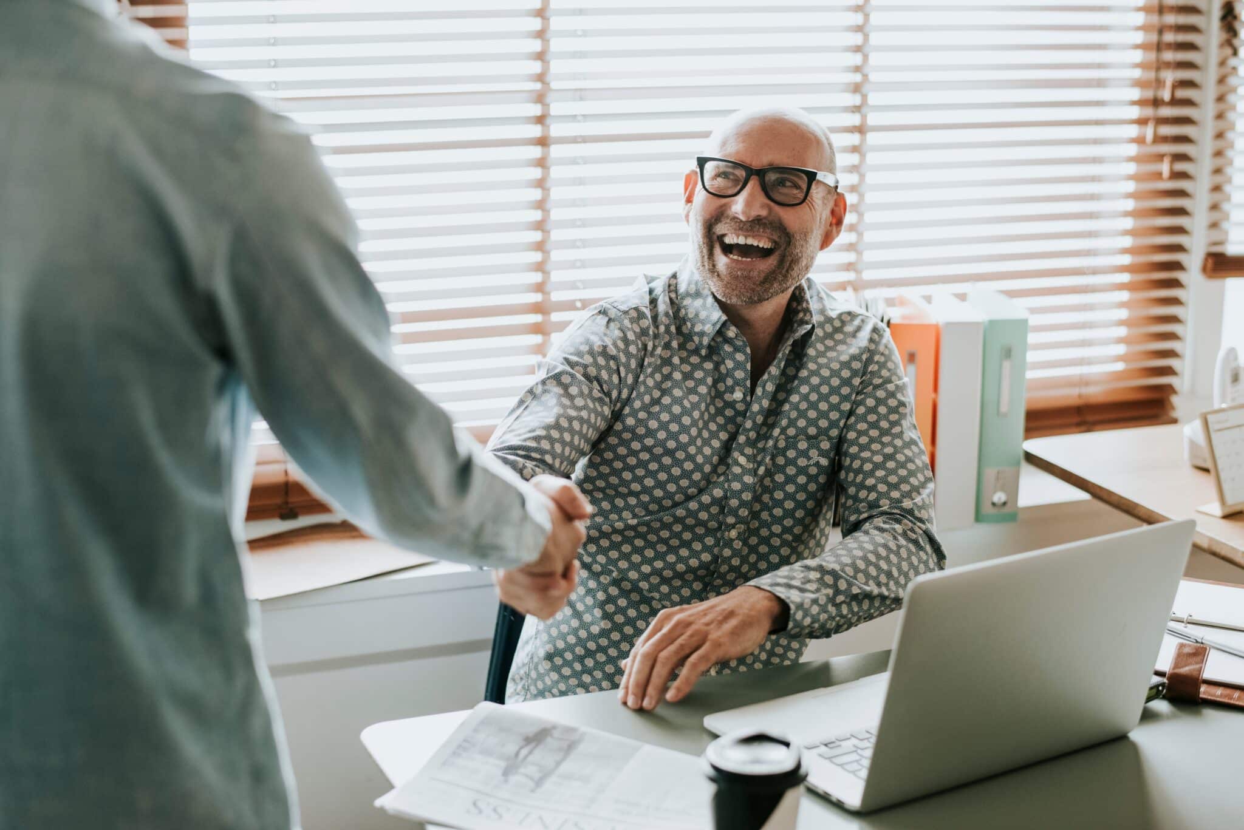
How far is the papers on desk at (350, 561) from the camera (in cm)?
214.6
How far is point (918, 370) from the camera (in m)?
2.332
